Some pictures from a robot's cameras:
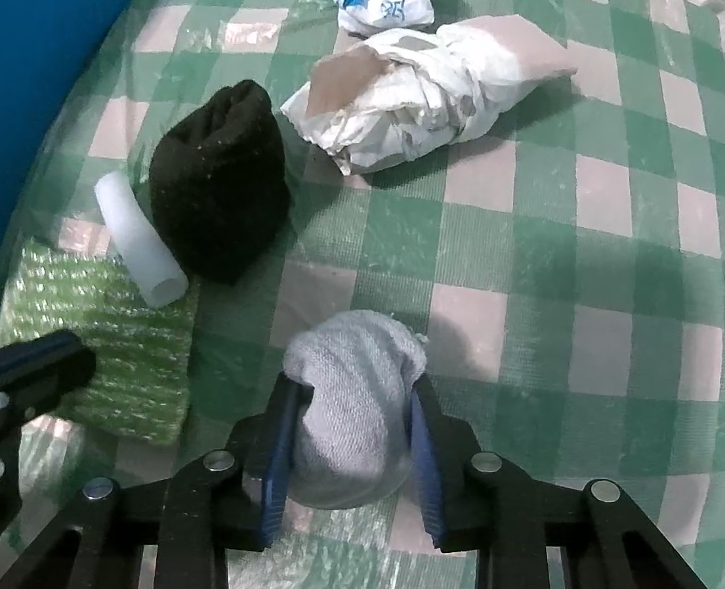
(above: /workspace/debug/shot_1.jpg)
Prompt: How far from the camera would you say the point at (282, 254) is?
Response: The camera is 16.1 cm from the point at (282, 254).

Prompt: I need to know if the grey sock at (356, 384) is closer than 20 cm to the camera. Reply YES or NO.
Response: YES

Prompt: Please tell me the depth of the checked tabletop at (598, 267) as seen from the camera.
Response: 15.1 cm or so.

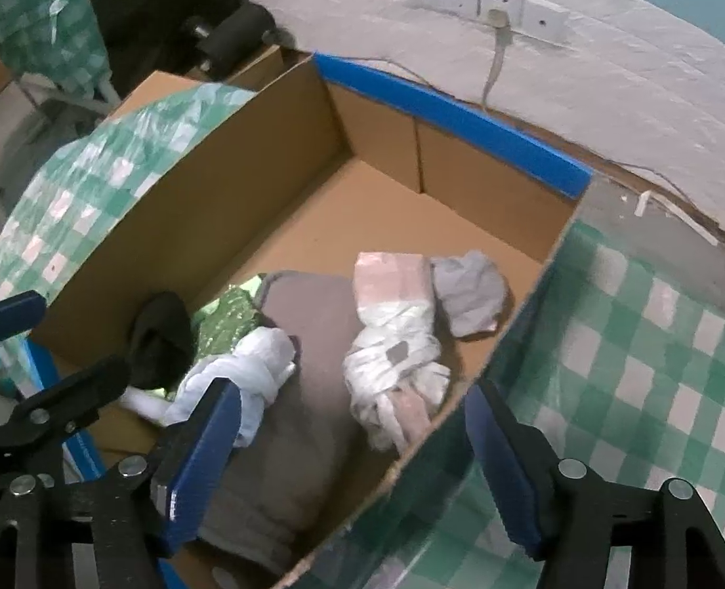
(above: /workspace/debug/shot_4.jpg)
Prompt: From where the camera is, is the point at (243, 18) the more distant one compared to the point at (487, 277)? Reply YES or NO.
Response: YES

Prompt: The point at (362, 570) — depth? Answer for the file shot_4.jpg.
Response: 21.8 cm or so.

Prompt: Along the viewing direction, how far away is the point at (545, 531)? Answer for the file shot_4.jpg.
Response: I'd say 6.2 cm.

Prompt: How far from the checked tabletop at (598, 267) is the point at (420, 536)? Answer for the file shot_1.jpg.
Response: About 12.9 cm.

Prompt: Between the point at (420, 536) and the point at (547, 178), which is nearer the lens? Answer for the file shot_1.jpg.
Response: Closer: the point at (420, 536)

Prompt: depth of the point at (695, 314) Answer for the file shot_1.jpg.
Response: That's 14.1 cm.

